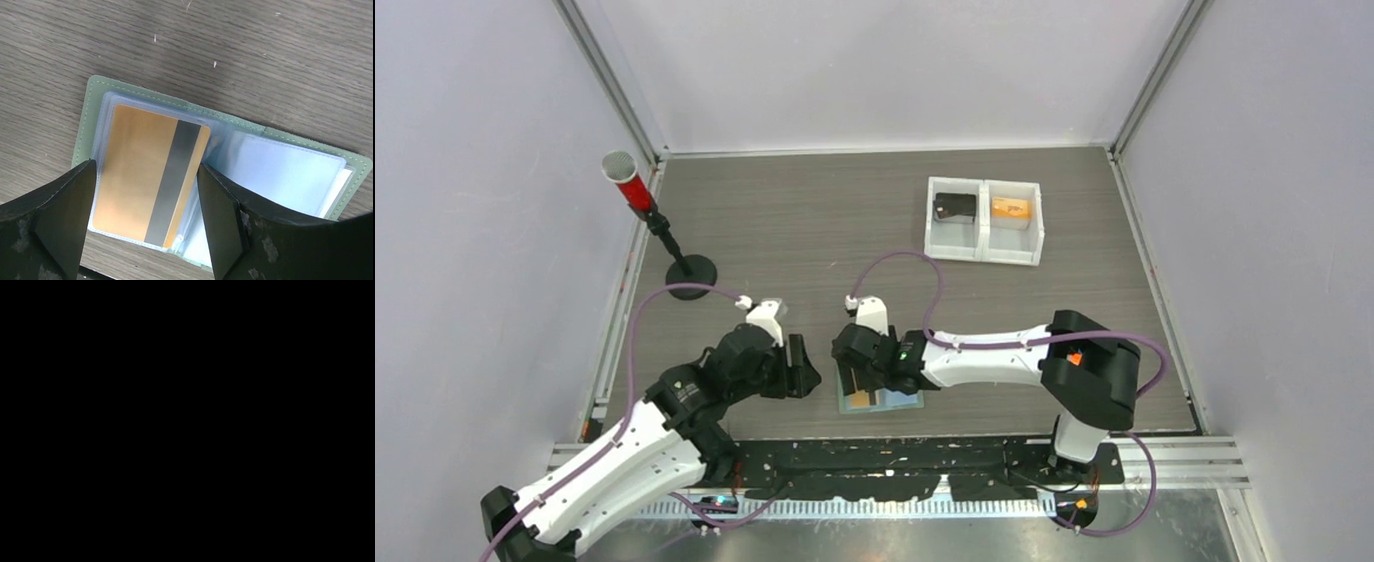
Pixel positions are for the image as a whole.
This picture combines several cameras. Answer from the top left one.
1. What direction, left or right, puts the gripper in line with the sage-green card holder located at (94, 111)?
Left.
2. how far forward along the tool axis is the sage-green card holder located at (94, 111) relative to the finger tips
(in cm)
Around 2.9 cm.
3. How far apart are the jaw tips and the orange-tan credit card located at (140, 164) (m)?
Around 0.004 m.
